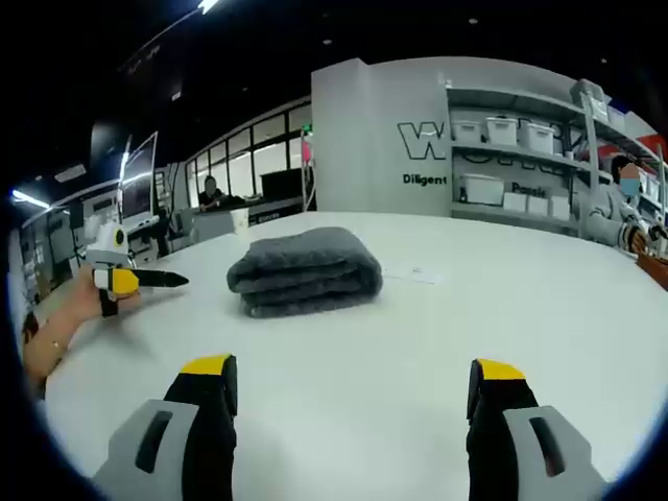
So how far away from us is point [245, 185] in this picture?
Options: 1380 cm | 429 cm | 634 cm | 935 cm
429 cm
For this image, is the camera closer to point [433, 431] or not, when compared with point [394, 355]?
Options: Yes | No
Yes
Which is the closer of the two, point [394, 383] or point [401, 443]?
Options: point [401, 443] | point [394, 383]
point [401, 443]
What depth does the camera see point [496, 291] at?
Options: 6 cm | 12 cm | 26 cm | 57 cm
26 cm
